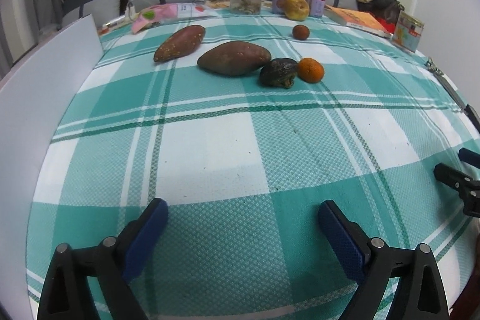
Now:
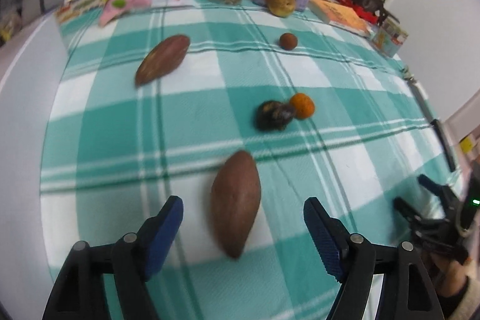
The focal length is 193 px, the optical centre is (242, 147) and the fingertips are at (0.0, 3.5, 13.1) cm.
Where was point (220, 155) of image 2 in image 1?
[220, 104]
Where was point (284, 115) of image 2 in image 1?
[284, 65]
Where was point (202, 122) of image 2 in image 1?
[208, 83]
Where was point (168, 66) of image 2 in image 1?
[183, 47]
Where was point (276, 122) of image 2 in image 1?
[274, 71]
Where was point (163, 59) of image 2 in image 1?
[178, 41]
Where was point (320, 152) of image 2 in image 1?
[334, 109]
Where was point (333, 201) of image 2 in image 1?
[354, 156]
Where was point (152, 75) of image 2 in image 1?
[169, 54]
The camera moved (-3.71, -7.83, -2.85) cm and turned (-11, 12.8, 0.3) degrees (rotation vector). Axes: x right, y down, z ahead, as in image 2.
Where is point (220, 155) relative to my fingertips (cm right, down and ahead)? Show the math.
Match in image 1: (220, 104)
Lens distortion: small
Without the rotation = (220, 104) rotated by (11, -12.8, -0.3) degrees = (171, 59)
Disparity in y = 59 - 155 = -96 px
Pixels from centre = 59 - 147 = -88 px
Depth = (focal length * move down - pixels from centre * move ahead) / disparity = (193 * (-7.83) - (-88) * (-2.85)) / (-96) = (-1511.19 - 250.8) / (-96) = -1761.99 / (-96) = 18.4 cm
Right of the camera = (x - centre x) * depth / focal length = (220 - 242) * 18.4 / 193 = -2.1 cm
Down from the camera = (y - centre y) * depth / focal length = (155 - 147) * 18.4 / 193 = 0.8 cm
From the fingertips = (right, down, depth) - fingertips = (-2.1, 0.8, 18.4) - (0.0, 3.5, 13.1) = (-2.1, -2.7, 5.3) cm
Would closing now pinch that exact spot? no
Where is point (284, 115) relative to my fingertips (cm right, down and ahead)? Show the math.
Match in image 1: (284, 65)
Lens distortion: small
Without the rotation = (284, 65) rotated by (11, -12.8, -0.3) degrees = (242, 19)
Disparity in y = 19 - 115 = -96 px
Pixels from centre = 19 - 147 = -128 px
Depth = (focal length * move down - pixels from centre * move ahead) / disparity = (193 * (-7.83) - (-128) * (-2.85)) / (-96) = (-1511.19 - 364.8) / (-96) = -1875.99 / (-96) = 19.5 cm
Right of the camera: about 4.4 cm
Down from the camera: about -3.4 cm
From the fingertips = (right, down, depth) - fingertips = (4.4, -3.4, 19.5) - (0.0, 3.5, 13.1) = (4.4, -6.9, 6.4) cm
Would closing now pinch that exact spot? no
